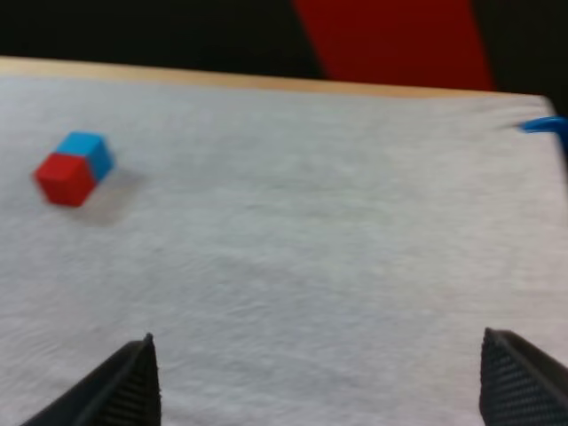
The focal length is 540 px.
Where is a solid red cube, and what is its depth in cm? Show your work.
Location: (64, 177)
Opposite edges: (46, 159), (85, 198)
Size in pixels = √((85 - 46)² + (198 - 159)²) = 55 px
Actual size ≈ 5.5 cm
Depth = focal length · actual size / size in pixels = 540 · 5.5 / 55 = 54.0 cm
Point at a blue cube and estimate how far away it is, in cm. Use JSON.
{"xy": [82, 144], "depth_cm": 58.9}
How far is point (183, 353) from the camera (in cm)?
44.1
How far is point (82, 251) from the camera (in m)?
0.528
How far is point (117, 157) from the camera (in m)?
0.636
